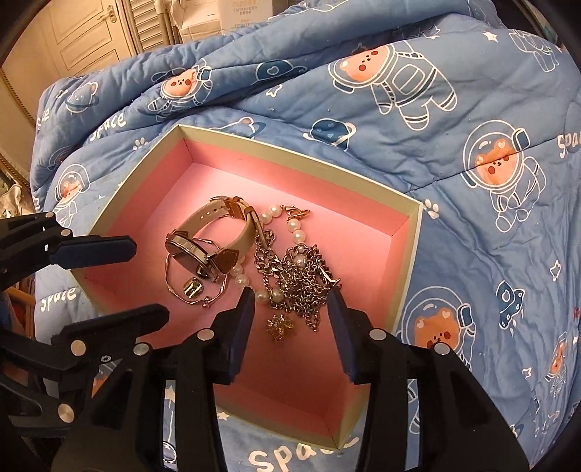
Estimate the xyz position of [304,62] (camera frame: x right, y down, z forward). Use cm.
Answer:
(1.5, -18.0, 18.2)

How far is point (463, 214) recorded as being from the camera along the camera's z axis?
0.16 meters

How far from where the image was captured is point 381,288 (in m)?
0.14

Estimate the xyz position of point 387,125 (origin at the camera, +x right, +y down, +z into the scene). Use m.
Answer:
(0.085, -0.095, 0.165)

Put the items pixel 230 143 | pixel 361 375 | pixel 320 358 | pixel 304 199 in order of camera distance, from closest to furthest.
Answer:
pixel 361 375 < pixel 320 358 < pixel 230 143 < pixel 304 199

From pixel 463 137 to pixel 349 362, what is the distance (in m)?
0.19

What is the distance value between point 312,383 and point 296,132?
0.728 ft

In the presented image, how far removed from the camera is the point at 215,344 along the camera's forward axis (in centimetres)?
7.3

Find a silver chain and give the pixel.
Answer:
[301,276]

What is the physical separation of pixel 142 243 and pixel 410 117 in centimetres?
25.0

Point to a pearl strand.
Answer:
[296, 232]

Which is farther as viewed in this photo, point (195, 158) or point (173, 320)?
point (195, 158)

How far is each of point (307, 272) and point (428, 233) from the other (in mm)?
109

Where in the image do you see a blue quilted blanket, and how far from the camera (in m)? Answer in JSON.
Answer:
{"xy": [399, 120], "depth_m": 0.155}

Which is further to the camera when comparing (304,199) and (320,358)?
(304,199)

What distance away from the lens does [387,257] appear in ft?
0.52

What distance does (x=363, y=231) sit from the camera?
167 millimetres

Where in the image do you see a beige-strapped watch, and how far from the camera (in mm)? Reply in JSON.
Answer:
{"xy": [203, 254], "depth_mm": 123}

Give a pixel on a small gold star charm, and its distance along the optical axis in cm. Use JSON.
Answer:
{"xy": [280, 325], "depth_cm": 13.7}

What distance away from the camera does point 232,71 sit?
182mm

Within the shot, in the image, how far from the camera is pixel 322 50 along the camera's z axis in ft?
0.57

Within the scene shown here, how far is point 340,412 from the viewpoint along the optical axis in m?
0.09
